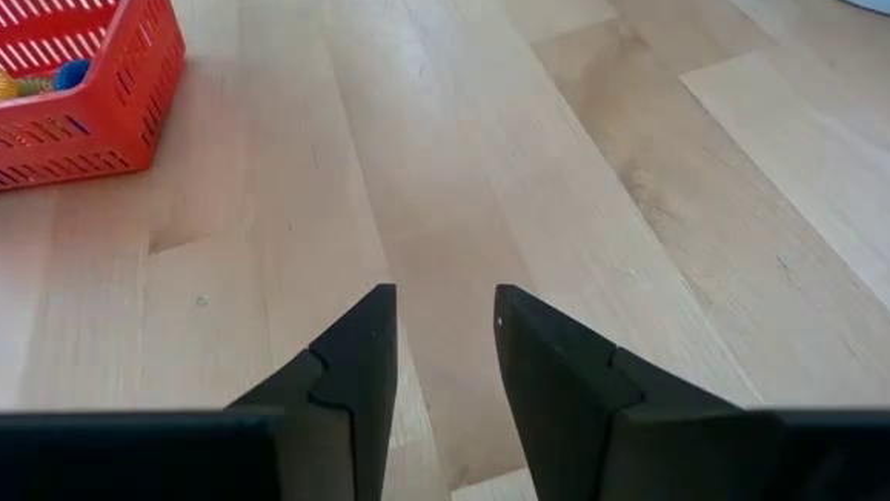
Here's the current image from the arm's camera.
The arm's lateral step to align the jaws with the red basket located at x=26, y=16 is 21 cm to the left.
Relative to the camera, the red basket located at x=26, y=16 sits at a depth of 26 cm.
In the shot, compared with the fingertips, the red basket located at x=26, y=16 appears higher.
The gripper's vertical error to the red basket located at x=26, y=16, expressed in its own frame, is 7 cm up.
